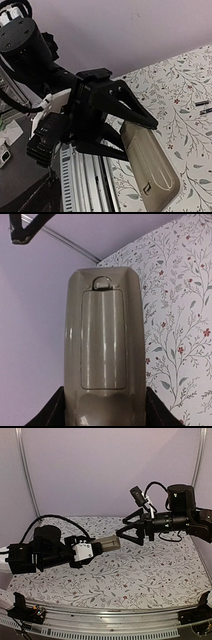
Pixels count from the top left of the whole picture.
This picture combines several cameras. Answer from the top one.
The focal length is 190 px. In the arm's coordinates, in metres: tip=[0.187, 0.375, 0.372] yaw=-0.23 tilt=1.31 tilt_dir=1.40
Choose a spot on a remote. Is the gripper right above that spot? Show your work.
Remote: pixel (150, 172)
Going straight down, the gripper lands at: (157, 206)
Error right in the picture ≈ -0.002 m
Error up in the picture ≈ 0.031 m
Picture right, in the arm's axes = (cos(yaw), sin(yaw)) = (cos(-0.23), sin(-0.23)) = (0.974, -0.228)
Picture up, in the arm's axes = (-sin(yaw), cos(yaw)) = (0.228, 0.974)
Move = error right × picture right + error up × picture up = -0.002 × (0.974, -0.228) + 0.031 × (0.228, 0.974) = (0.005, 0.031) m
Goal = tip + move = (0.187, 0.375) + (0.005, 0.031) = (0.192, 0.406) m
Distance to move = √(0.005² + 0.031²) = 0.031 m
Lined up (within 0.02 m)? 0.031 ≥ 0.02, so no
